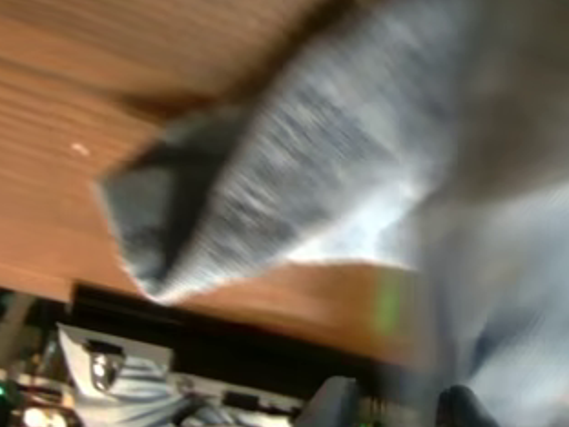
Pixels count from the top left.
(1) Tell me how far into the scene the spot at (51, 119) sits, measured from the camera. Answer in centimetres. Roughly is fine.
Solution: About 14 centimetres.
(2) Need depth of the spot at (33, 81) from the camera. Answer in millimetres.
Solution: It's 123 millimetres away.
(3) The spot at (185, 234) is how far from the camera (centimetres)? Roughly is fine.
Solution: Roughly 11 centimetres from the viewpoint.
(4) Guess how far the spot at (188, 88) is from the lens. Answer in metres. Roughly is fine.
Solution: Approximately 0.11 metres.
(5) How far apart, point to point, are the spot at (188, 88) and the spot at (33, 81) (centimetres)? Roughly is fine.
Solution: I'd say 3 centimetres.
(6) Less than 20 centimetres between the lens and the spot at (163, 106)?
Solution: yes
